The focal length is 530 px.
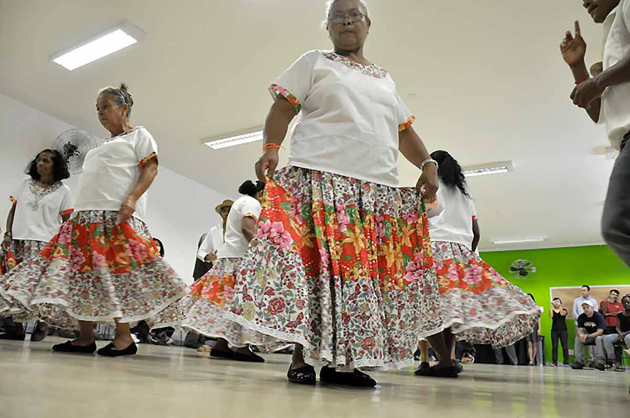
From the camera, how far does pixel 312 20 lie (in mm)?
5000

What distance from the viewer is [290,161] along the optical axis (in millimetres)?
1906

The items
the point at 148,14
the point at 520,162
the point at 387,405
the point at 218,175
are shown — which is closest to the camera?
the point at 387,405

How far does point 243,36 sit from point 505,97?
10.5 feet

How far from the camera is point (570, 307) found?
1417 centimetres

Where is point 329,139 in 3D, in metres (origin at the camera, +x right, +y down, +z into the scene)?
(0.05, -0.25, 1.90)

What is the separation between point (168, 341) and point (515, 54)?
19.6 feet

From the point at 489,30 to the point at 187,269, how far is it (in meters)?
7.00

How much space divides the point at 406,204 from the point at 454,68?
163 inches

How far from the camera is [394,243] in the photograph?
1939 mm

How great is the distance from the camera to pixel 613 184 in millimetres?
1357

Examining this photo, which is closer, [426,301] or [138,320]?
[426,301]

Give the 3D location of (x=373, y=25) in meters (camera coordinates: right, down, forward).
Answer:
(0.55, -1.73, 5.00)

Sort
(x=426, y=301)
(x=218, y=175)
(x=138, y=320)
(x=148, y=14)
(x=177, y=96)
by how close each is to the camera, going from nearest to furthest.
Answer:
(x=426, y=301)
(x=138, y=320)
(x=148, y=14)
(x=177, y=96)
(x=218, y=175)

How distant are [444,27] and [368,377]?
3997 millimetres

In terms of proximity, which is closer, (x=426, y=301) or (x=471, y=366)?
(x=426, y=301)

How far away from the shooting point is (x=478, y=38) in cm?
511

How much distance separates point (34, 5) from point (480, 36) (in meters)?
4.23

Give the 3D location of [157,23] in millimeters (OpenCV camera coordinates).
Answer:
(-1521, -1798, 5145)

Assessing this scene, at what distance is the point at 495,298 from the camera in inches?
119

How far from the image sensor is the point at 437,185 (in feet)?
6.88

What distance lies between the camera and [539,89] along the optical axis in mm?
6090
